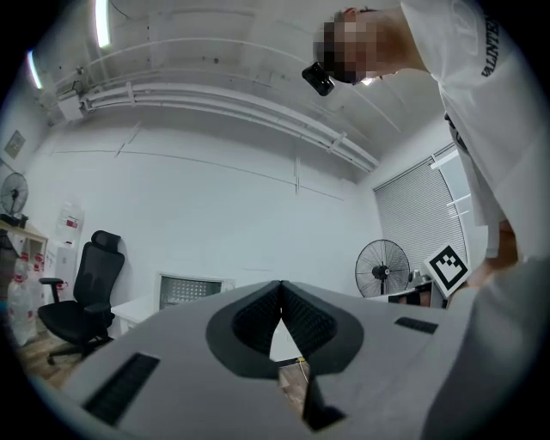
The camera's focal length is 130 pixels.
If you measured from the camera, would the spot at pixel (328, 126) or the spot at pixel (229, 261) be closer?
the spot at pixel (229, 261)
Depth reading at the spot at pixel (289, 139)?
1.91 m
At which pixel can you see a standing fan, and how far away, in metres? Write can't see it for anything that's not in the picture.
(383, 268), 1.15 m
